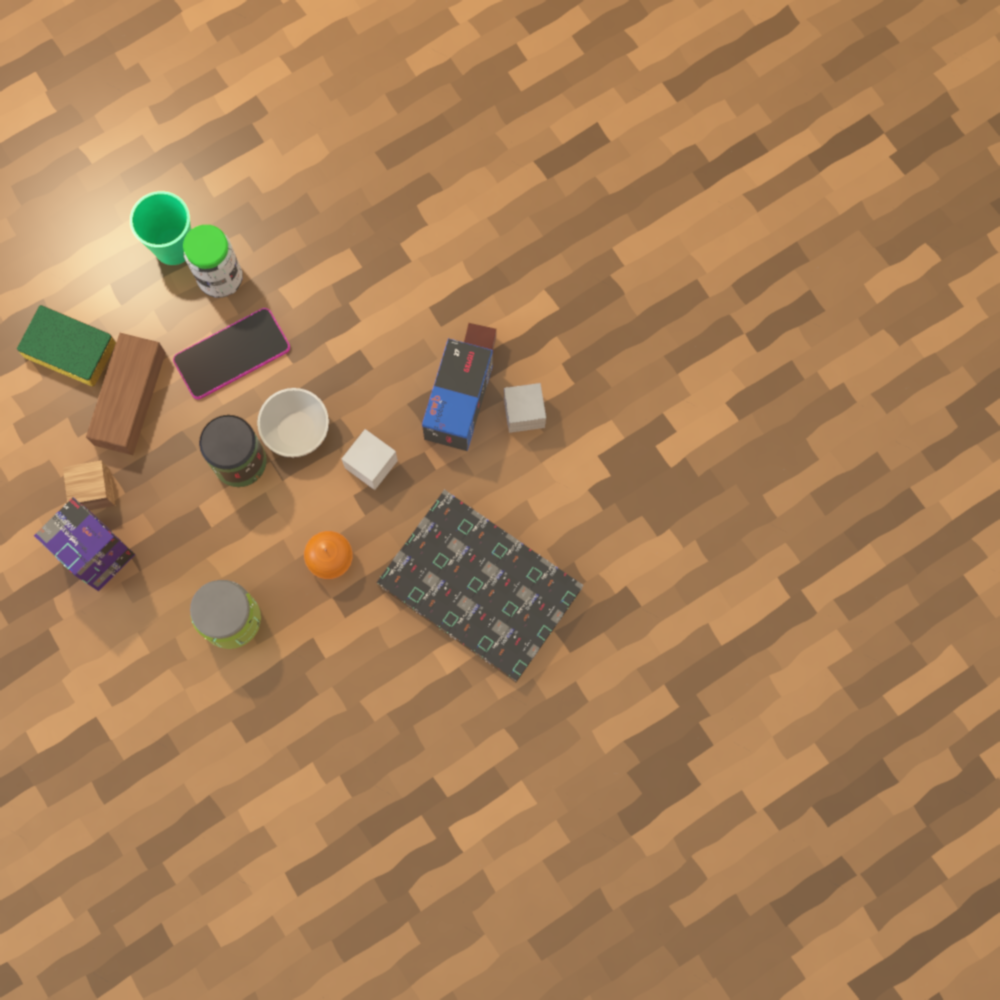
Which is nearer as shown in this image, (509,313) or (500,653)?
(500,653)

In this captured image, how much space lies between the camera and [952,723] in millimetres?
2035

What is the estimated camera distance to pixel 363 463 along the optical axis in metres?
2.054

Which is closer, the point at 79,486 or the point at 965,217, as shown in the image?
the point at 79,486

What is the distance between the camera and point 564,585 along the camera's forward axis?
6.713 ft

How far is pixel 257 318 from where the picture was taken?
2.144 m

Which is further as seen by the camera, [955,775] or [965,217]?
[965,217]

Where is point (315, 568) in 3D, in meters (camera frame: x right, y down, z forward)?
(-0.244, 0.091, 2.025)

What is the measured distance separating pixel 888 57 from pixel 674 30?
1.038ft

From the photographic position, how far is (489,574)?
6.721ft

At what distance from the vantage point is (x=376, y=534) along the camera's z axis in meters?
2.085

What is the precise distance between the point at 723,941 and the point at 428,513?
67.7 centimetres

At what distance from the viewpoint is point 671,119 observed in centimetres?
222.5

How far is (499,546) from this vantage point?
6.749 ft

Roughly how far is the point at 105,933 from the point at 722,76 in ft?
4.811

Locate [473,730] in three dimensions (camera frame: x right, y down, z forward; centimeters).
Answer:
(-3.5, 30.5, 202.7)

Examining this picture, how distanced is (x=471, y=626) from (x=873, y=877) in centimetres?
61.6
